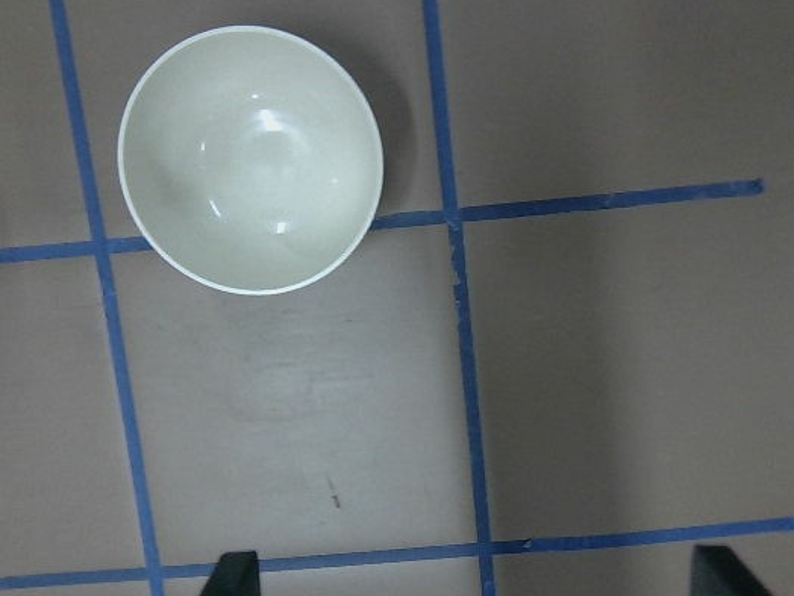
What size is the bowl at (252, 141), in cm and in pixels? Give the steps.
Physical size ≈ 14.7 cm
Edge pixels: (250, 26), (250, 293)
Apparent size = 293 - 26 = 267 px
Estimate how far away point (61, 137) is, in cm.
43.8
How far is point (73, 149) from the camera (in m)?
0.44
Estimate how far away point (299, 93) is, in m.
0.41
